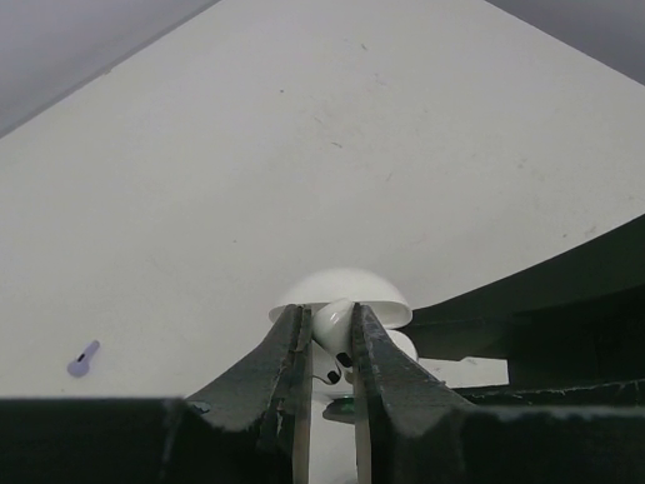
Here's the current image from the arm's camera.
[request] The spot at <153, 99> and the spot at <86, 183>: distance (centimeters)? Leave out the unit.
[reply] 13
[request] Is the spot at <33, 116> further back in the scene than the spot at <43, 385>? Answer yes or no.
[reply] Yes.
[request] So how far away from us is the spot at <86, 183> in this picture (centimeters)? Leave out the unit.
[reply] 52
[request] Has the spot at <153, 99> got more than 30 cm of space between it and the camera? Answer yes or no.
[reply] Yes.
[request] What is the distance between the camera and the spot at <89, 165> (centimeters)? Leave out the unit.
[reply] 53
[request] distance from camera to the spot at <571, 210> (centimeters)? Leave out the unit.
[reply] 46
[request] Tell me how far into the scene the spot at <109, 174> sits, measured from the camera. Answer in centimeters. Leave out the unit.
[reply] 52
[request] Please compute the straight-line distance between the spot at <43, 385> and the spot at <89, 165>. Answer in centimeters. Leave out the unit.
[reply] 23
